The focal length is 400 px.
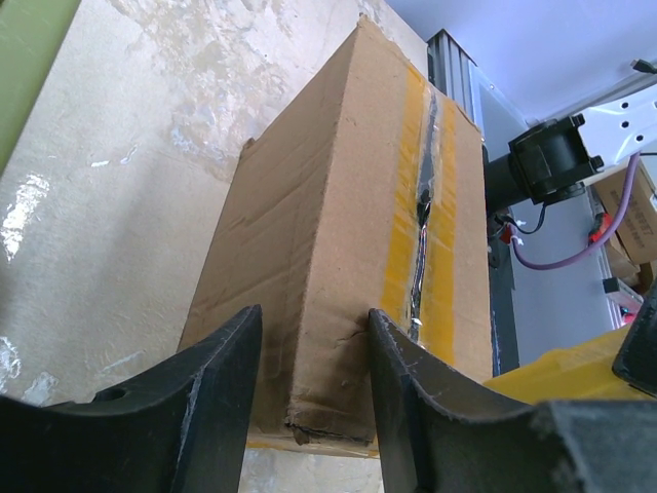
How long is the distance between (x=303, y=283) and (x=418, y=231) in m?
0.07

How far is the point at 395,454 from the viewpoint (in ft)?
0.27

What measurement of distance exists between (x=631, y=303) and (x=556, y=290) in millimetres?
349

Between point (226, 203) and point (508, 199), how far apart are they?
363 millimetres

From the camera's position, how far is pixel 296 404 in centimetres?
11.8

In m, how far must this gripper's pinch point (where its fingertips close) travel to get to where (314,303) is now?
0.02

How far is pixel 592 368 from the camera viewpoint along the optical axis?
0.11 meters

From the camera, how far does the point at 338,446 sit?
0.13 m

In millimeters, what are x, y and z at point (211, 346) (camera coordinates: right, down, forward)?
(-31, 24, 101)

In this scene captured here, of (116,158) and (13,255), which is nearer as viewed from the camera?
(13,255)

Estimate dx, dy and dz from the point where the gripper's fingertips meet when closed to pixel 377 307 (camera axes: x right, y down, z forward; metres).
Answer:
(0.024, -0.003, 0.002)

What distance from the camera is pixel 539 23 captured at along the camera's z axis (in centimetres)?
62.9

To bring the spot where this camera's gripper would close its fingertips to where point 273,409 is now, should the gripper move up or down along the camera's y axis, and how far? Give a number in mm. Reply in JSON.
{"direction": "down", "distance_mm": 25}

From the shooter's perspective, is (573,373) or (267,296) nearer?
(573,373)

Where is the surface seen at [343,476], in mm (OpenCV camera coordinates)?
(6, 161, 282)

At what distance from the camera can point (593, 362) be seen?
0.373 feet

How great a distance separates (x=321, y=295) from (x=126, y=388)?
7.1cm

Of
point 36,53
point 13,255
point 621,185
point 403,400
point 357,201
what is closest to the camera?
point 403,400

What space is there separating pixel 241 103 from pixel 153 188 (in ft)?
0.37

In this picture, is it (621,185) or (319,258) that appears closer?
(319,258)

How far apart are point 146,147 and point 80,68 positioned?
59mm

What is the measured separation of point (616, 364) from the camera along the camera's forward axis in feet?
0.34

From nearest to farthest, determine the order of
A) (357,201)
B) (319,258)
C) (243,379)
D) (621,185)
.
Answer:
(243,379) → (319,258) → (357,201) → (621,185)

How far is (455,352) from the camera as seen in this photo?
6.93 inches

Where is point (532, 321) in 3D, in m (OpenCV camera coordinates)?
(0.269, 0.099, 0.543)

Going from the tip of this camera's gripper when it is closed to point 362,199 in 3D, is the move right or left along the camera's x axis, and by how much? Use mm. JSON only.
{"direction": "right", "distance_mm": 19}

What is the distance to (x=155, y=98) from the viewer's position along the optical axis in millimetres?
271
